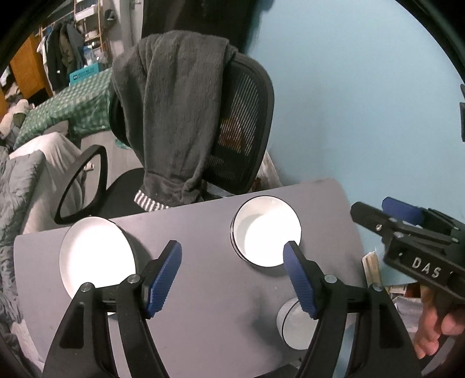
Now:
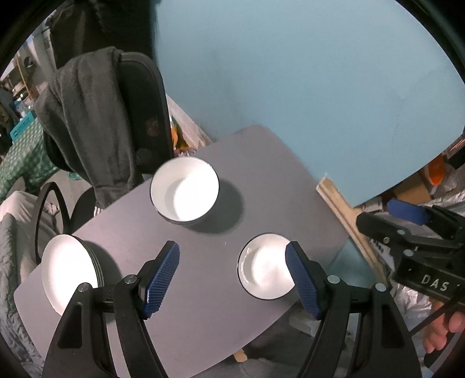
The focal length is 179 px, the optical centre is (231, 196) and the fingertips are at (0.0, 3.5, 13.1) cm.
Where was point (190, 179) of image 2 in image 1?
[267, 217]
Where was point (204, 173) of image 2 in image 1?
[287, 219]
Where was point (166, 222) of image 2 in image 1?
[232, 250]
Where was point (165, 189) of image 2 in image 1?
[243, 219]
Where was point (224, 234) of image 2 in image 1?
[277, 280]
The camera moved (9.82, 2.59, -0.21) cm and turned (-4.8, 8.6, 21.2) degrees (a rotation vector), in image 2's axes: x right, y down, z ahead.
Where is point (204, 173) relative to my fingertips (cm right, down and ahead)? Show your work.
In image 1: (287, 219)
Lens distortion: small
Without the rotation = (287, 219) rotated by (4.8, -8.6, -21.2) degrees = (261, 188)
Disparity in x = 261 - 204 = 57 px
Pixels from centre = 261 - 231 = 30 px
Depth = (focal length · move right - pixels from centre · move ahead) / disparity = (179 · 9.82 - 30 · (-0.21)) / 57 = (1757.78 - (-6.3)) / 57 = 1764.08 / 57 = 30.9 cm
Right of the camera = (x - centre x) · depth / focal length = (204 - 231) · 30.9 / 179 = -4.7 cm
Down from the camera = (y - centre y) · depth / focal length = (173 - 196) · 30.9 / 179 = -4.0 cm
Offset = (right, down, depth) - fingertips = (-4.7, -4.0, 30.9) - (0.0, 3.5, 13.1) = (-4.7, -7.5, 17.8) cm
Is that point where the fingertips would close? no
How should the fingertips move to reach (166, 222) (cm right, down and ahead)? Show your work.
In image 1: (232, 250)
Lens distortion: too large to triangulate
Estimated depth ≈ 31.4 cm
Right of the camera ≈ -12.2 cm
Down from the camera ≈ 4.8 cm
Offset = (right, down, depth) - fingertips = (-12.2, 4.8, 31.4) - (0.0, 3.5, 13.1) = (-12.2, 1.3, 18.3) cm
Is that point where the fingertips would close? no
